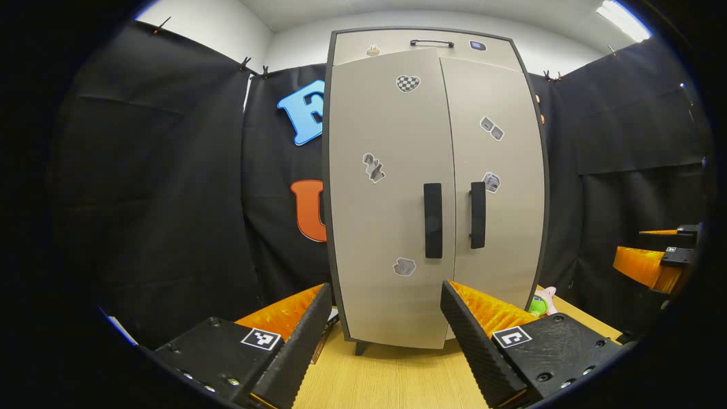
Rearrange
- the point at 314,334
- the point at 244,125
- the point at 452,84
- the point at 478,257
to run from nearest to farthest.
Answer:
the point at 314,334
the point at 452,84
the point at 478,257
the point at 244,125

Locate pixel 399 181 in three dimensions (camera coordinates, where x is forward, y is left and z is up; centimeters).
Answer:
(37.8, -6.3, 4.5)

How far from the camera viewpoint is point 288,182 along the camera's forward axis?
3.515 ft

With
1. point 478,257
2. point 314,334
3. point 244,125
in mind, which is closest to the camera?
point 314,334

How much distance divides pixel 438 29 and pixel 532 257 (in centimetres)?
74.4

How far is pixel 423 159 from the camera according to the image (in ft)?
1.154

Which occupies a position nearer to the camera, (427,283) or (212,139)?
(427,283)

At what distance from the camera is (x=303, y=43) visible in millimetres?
1375

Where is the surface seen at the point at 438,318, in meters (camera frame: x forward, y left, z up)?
(0.389, -0.149, -0.280)

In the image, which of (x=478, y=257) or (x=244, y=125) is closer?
(x=478, y=257)

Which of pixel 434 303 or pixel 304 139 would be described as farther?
pixel 304 139

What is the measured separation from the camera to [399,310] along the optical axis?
42.1 centimetres

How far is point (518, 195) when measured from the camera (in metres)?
0.370

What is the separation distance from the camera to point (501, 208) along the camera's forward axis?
14.57 inches

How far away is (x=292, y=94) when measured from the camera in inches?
39.67

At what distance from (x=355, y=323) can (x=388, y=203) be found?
0.357m

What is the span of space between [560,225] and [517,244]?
2.835ft

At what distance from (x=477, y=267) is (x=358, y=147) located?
36.6 cm

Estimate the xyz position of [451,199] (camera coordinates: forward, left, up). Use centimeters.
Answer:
(33.7, -14.3, 0.8)

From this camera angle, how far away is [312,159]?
1063 mm

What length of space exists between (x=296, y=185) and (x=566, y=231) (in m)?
1.519

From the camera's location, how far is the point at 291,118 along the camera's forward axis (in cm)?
103.6

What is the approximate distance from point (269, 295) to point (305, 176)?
811mm
